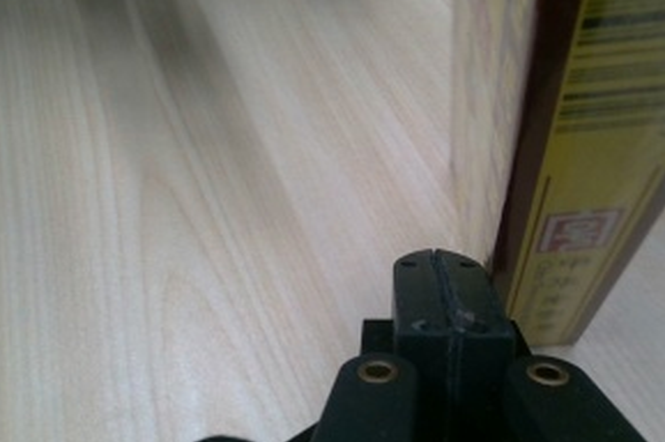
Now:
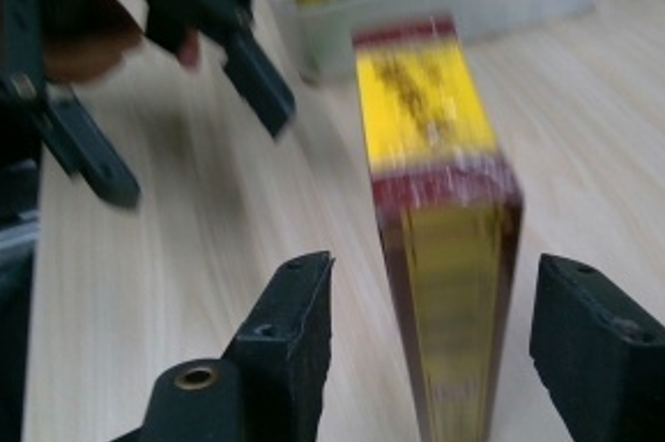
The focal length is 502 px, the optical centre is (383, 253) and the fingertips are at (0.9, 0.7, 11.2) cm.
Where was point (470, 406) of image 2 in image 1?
[585, 271]
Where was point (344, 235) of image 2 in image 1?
[355, 82]
